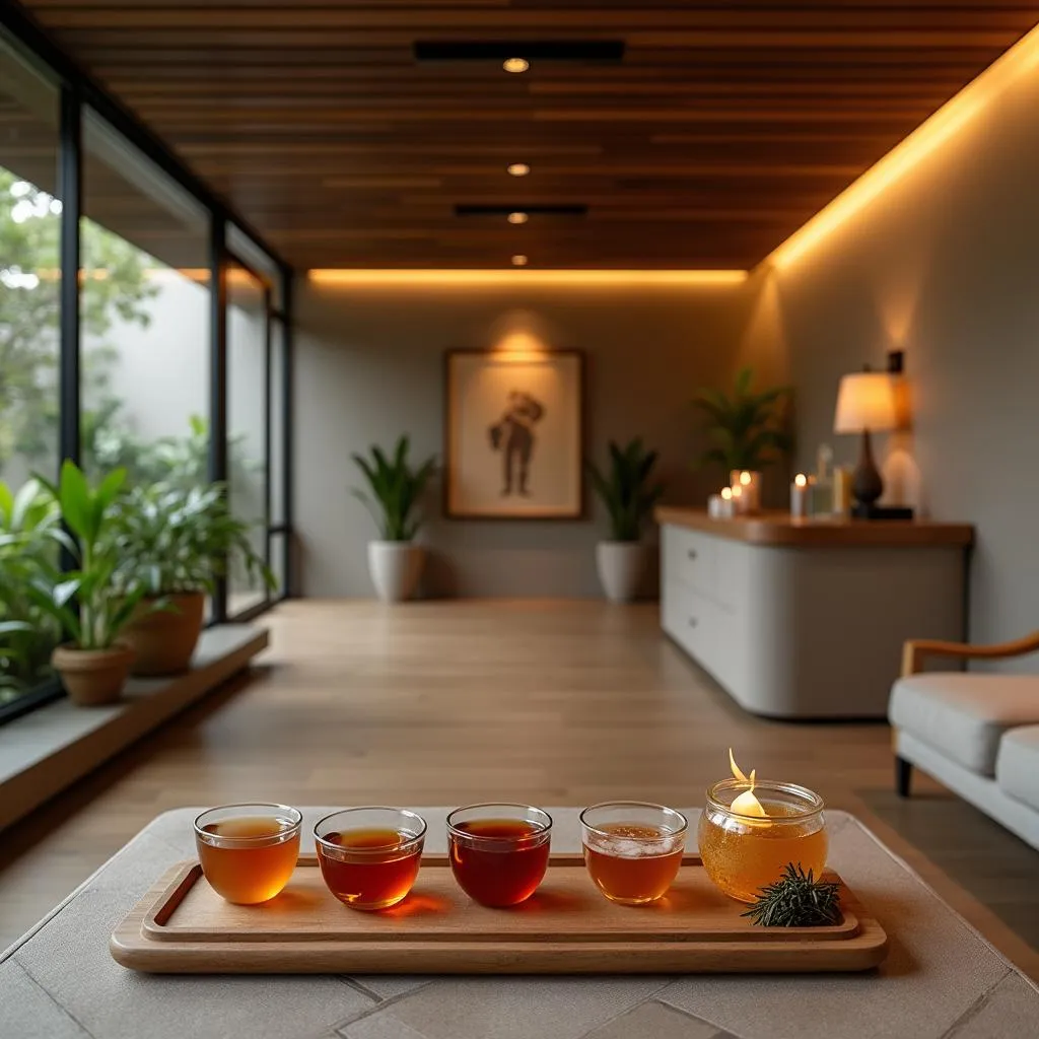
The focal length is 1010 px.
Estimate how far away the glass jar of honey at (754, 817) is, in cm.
95.2
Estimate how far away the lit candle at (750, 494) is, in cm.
515.2
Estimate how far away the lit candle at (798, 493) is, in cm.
446.1
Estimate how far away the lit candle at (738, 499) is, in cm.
508.2
